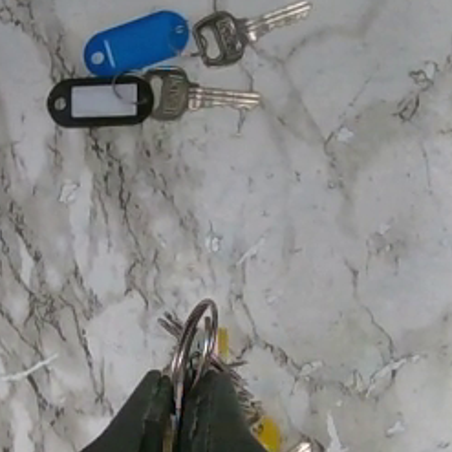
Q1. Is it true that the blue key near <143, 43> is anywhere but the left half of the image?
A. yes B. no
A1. B

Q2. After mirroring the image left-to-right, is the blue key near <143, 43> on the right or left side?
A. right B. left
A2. A

